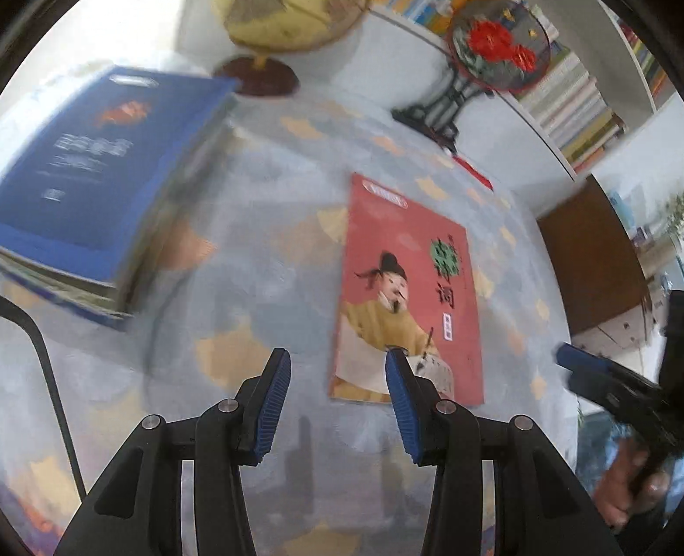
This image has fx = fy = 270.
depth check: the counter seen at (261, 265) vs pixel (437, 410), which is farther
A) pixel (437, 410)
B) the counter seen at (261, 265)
B
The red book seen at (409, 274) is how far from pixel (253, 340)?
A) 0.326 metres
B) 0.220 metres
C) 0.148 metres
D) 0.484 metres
C
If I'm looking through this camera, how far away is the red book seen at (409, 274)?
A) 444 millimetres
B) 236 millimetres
B
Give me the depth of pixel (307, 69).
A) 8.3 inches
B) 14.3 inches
B
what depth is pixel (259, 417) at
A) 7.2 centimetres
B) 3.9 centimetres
A
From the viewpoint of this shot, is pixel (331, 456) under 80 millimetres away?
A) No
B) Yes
A
